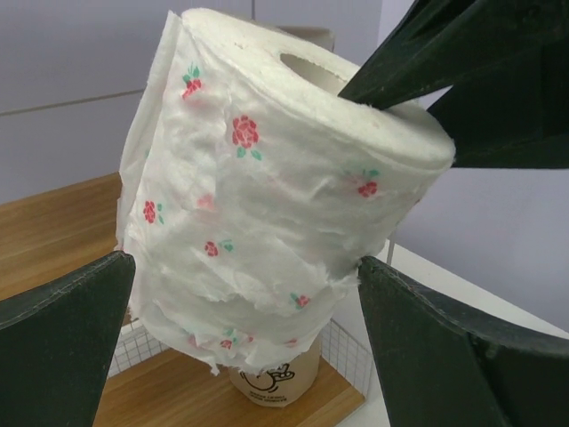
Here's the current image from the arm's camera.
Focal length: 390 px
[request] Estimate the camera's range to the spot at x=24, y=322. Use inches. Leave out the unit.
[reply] 3.0
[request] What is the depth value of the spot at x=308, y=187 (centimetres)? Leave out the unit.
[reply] 11.1
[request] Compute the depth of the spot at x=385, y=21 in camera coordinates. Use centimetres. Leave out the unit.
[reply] 61.2
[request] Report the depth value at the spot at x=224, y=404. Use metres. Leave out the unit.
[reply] 0.403
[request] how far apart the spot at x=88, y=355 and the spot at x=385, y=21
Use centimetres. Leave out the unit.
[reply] 64.5
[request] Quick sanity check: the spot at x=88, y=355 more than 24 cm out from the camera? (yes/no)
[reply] No.
